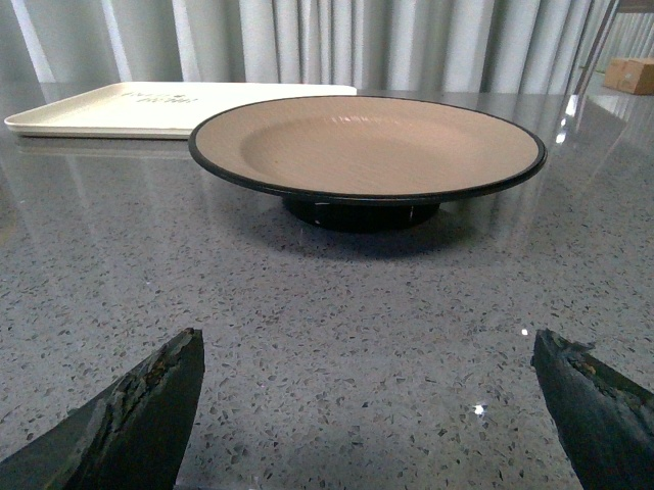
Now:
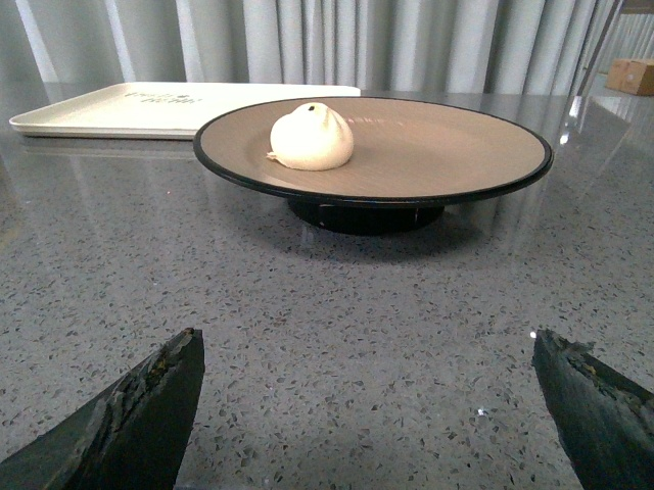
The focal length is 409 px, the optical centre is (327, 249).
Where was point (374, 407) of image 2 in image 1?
[365, 404]
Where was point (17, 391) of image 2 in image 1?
[9, 390]
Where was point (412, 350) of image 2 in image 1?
[403, 348]
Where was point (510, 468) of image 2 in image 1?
[499, 464]
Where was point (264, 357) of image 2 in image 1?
[255, 355]
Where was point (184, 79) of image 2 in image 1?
[181, 78]
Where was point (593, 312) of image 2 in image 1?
[584, 310]
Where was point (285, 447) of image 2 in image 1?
[275, 444]
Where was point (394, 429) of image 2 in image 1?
[385, 426]
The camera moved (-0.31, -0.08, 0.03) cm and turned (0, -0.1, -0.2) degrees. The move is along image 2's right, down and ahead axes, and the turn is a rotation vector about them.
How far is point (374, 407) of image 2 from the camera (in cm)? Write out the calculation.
In image 1: (365, 404)
Lens distortion: small
With the camera's turn undone = (365, 404) rotated by (0, 0.1, 0.2) degrees = (365, 404)
Parallax in x = 365 − 374 = -9 px, too small to triangulate
Depth by eye ≈ 14.2 cm
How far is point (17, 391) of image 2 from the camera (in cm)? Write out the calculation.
In image 1: (9, 390)
Lens distortion: small
With the camera's turn undone = (9, 390) rotated by (0, 0.1, 0.2) degrees = (10, 389)
Parallax in x = 10 − 17 = -7 px, too small to triangulate
Depth by eye ≈ 14.9 cm
